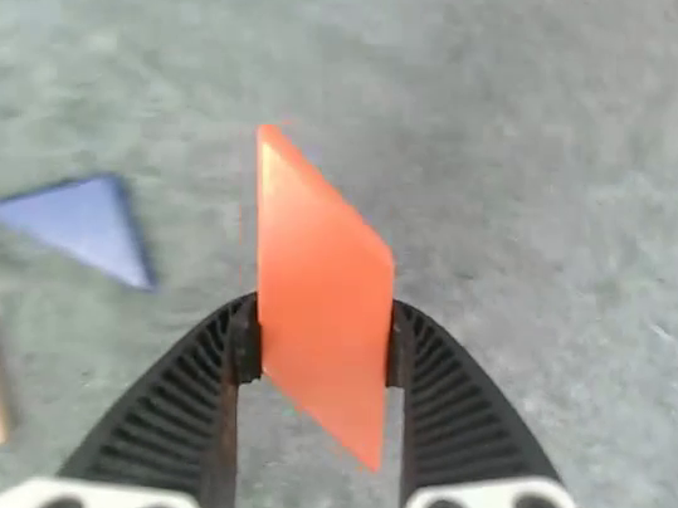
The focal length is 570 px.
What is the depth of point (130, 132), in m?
0.22
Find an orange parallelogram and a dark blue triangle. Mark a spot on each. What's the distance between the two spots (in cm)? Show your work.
Orange parallelogram: pixel (322, 293), depth ≈ 12.3 cm
Dark blue triangle: pixel (81, 223), depth ≈ 21.0 cm
Difference across the image ≈ 9.5 cm
Depth difference = 21.0 - 12.3 = 8.7 cm
Total distance = √(difference across the image² + depth difference²) = √(9.5² + 8.7²) = 12.9 cm
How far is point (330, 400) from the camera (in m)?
0.13
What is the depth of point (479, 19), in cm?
24.4
